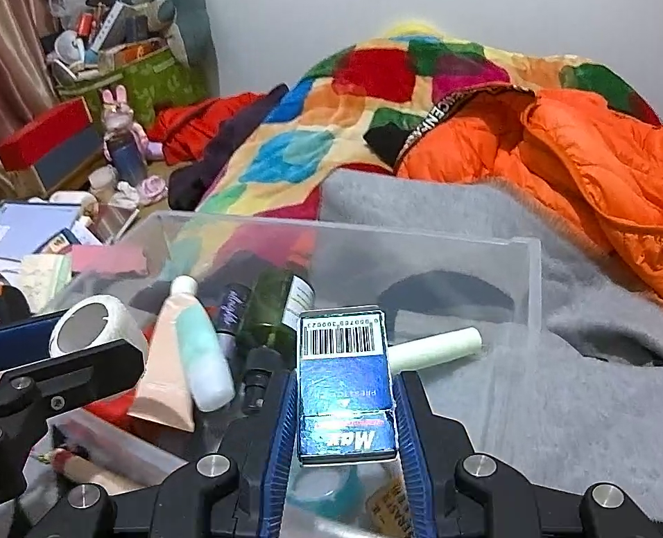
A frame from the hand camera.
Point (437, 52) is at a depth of 28.8 inches.
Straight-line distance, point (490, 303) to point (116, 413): 8.5 inches.
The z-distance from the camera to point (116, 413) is 7.9 inches.
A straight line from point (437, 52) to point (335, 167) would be 14.2 inches long.
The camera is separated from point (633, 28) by 42.5 inches.
